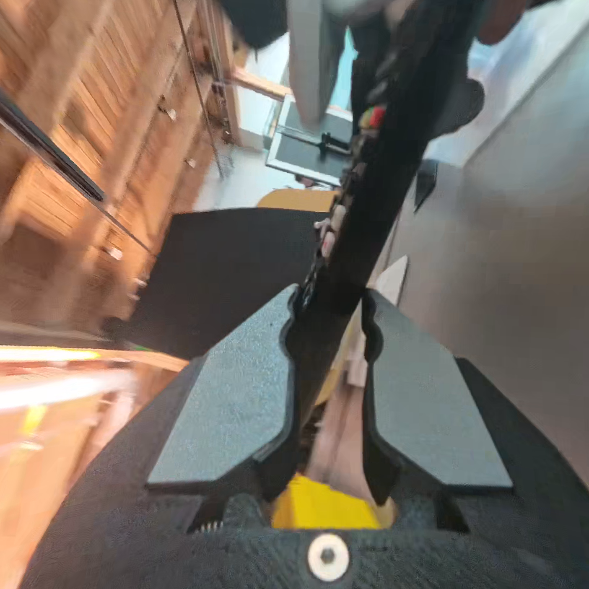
[INFO] distance from camera to the spot at pixel (582,63): 0.260 m
[INFO] sensor-to-spot at pixel (237,232) distance: 0.628 m
[INFO] deeper of the spot at pixel (452,226) and the spot at pixel (342,131): the spot at pixel (342,131)
[INFO] camera-to-spot at pixel (260,240) distance: 0.595 m
[INFO] which nearer the spot at pixel (92,277) or the spot at pixel (100,497): the spot at pixel (100,497)
